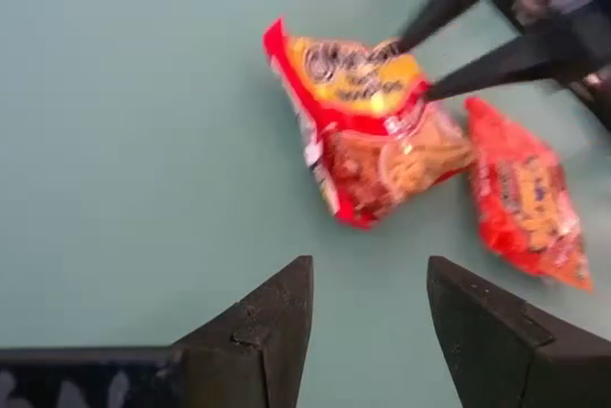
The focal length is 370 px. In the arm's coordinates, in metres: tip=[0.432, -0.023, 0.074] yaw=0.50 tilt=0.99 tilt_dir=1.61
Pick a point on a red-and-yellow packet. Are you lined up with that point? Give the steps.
Red-and-yellow packet: pixel (368, 125)
Going straight down, the gripper lands at: (272, 314)
Error right in the image ~ 0.028 m
Error up in the image ~ 0.091 m
Image right, in the arm's axes = (cos(yaw), sin(yaw)) = (cos(0.50), sin(0.50)) = (0.878, 0.479)
Image up, in the arm's axes = (-sin(yaw), cos(yaw)) = (-0.479, 0.878)
Move = error right * image right + error up * image up = 0.028 * (0.878, 0.479) + 0.091 * (-0.479, 0.878) = (-0.019, 0.093) m
Target = tip + move = (0.432, -0.023) + (-0.019, 0.093) = (0.413, 0.070) m
Length of the move = sqrt((-0.019)**2 + 0.093**2) = 0.095 m
Lined up (within 0.02 m)? 0.095 >= 0.02, so no
